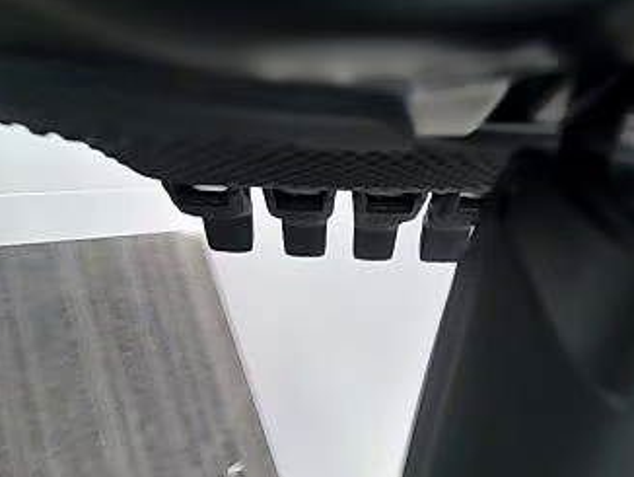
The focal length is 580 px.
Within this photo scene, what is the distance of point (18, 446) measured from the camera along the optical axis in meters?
0.554

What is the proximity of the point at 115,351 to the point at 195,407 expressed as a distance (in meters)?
0.108

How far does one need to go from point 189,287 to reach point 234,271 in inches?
2.96

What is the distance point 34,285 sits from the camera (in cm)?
64.5

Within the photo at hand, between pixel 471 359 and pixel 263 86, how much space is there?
0.106 ft

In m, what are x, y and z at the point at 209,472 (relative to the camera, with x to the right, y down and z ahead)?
(-0.119, 0.254, 0.605)

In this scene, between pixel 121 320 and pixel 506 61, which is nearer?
pixel 506 61

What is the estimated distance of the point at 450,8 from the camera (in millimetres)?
51

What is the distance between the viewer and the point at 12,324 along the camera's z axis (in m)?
0.614

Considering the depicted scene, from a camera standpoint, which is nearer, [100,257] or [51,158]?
[51,158]

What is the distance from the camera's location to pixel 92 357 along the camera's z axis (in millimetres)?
626

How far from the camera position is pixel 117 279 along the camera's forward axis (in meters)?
0.684

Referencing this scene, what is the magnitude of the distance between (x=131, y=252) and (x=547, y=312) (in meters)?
0.709

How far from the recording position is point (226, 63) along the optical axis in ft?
0.184

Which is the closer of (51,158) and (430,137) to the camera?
(430,137)

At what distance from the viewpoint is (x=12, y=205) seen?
609 millimetres

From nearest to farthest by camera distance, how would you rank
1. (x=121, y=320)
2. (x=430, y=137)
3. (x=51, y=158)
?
(x=430, y=137) < (x=51, y=158) < (x=121, y=320)

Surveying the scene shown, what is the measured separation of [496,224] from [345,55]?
2.0cm

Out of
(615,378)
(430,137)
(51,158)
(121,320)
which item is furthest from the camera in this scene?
(121,320)

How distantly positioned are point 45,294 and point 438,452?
668 mm

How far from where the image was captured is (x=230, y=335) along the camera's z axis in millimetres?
699

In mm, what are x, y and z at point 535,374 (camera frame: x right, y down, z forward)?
(17, 11, 45)

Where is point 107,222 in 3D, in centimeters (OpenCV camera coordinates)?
(-24.4, -1.6, 68.7)
